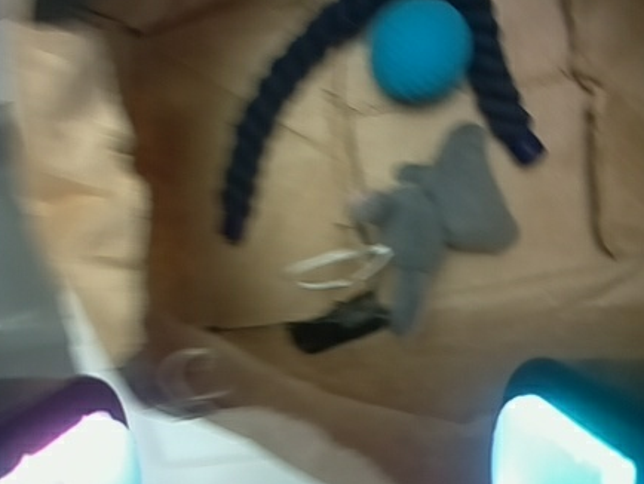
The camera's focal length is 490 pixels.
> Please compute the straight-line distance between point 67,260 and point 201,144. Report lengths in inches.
Estimated: 4.5 in.
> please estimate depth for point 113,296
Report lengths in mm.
Close to 126 mm.
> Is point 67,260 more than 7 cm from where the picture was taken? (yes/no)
Yes
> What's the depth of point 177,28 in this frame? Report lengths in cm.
Close to 22.1 cm.
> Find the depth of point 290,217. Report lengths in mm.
Point 290,217 sits about 231 mm away.
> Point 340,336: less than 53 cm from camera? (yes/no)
Yes
